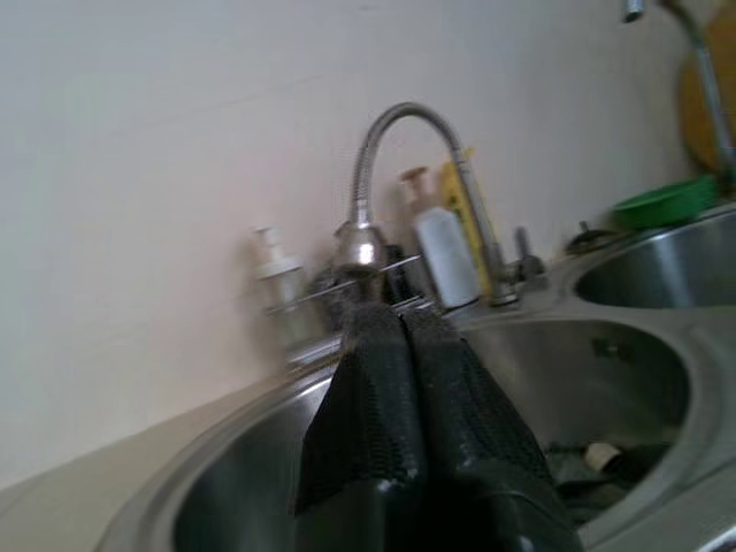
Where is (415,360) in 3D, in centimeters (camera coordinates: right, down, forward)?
(0.7, 1.3, 7.3)

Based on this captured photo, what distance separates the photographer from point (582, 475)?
1.413 feet

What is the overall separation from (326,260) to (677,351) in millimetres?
415

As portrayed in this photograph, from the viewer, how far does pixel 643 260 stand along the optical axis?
0.636m

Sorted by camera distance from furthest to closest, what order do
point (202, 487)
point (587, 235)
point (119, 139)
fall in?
point (587, 235) > point (119, 139) > point (202, 487)

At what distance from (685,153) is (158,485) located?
967 millimetres

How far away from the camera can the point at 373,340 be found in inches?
2.97

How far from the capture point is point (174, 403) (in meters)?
0.575

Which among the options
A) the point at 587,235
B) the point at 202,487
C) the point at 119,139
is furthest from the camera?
the point at 587,235

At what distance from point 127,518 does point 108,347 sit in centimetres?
27.1

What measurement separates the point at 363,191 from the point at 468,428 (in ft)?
1.184

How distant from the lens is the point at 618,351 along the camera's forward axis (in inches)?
15.48

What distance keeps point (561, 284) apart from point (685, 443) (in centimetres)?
37.2

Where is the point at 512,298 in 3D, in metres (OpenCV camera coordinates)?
(0.171, 0.025, 0.563)

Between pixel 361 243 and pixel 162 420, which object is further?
pixel 162 420

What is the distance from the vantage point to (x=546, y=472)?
62 mm

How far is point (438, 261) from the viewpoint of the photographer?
1.973 feet

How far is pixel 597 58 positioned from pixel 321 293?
669 mm

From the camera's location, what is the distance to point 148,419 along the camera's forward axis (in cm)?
56.8

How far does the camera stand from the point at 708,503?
6.87 inches

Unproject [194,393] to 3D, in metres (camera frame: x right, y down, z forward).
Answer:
(-0.218, 0.145, 0.582)

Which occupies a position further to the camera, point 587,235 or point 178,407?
point 587,235

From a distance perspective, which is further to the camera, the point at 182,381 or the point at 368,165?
the point at 182,381
